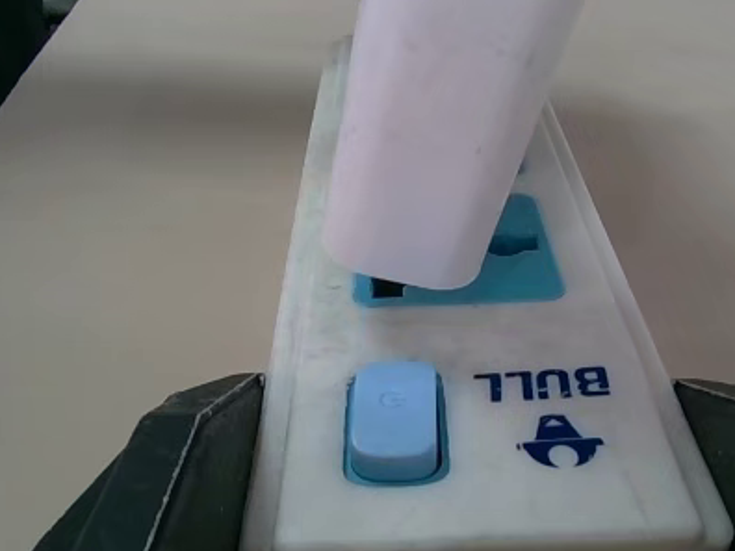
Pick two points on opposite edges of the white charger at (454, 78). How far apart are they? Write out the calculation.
Actual size: about 2.3 cm
Edges: (349, 61), (546, 94)
Apparent size = sqrt((546 - 349)^2 + (94 - 61)^2) = 200 px
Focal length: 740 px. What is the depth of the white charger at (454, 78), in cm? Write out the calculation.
Depth = focal length * actual size / apparent size = 740 * 2.3 / 200 = 8.5 cm
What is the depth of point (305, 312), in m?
0.107
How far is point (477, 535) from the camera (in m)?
0.078
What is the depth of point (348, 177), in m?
0.092
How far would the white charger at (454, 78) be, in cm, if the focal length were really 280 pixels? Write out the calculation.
Depth = focal length * actual size / apparent size = 280 * 2.3 / 200 = 3.2 cm
